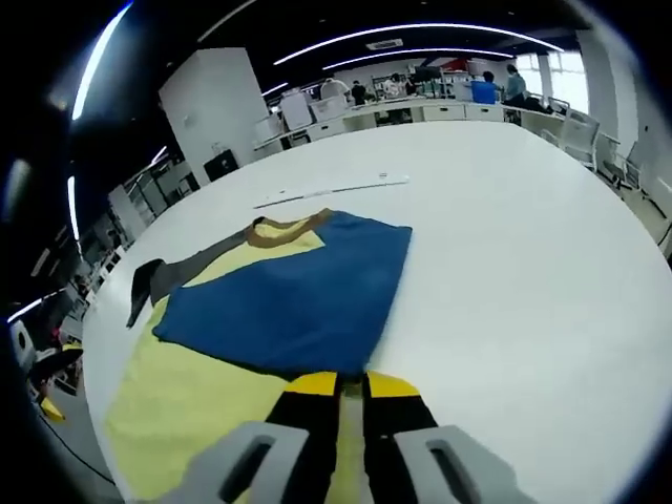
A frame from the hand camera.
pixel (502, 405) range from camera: 8cm
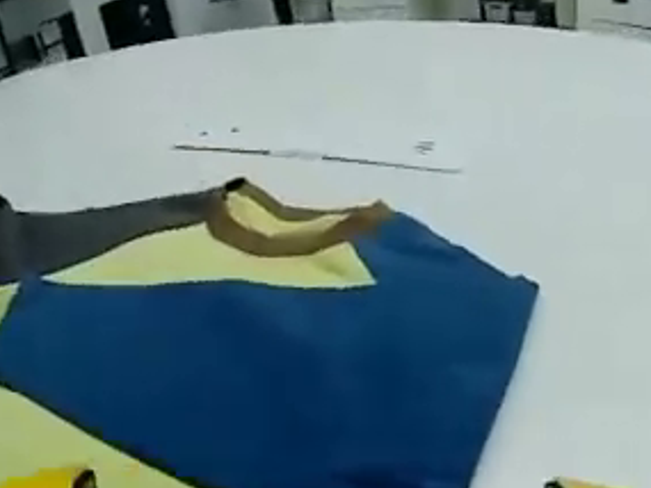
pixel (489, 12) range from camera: 397cm
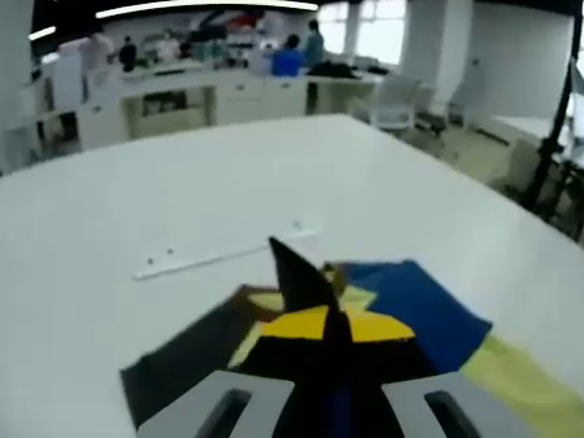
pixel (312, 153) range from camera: 68cm
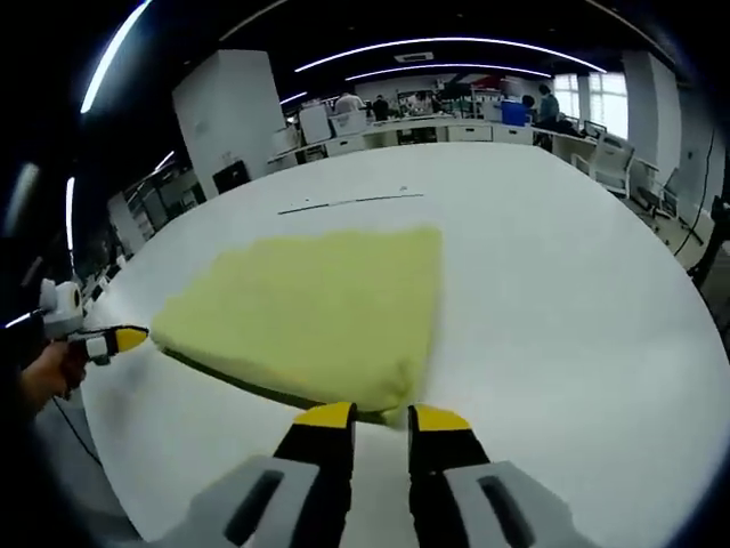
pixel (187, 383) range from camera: 17cm
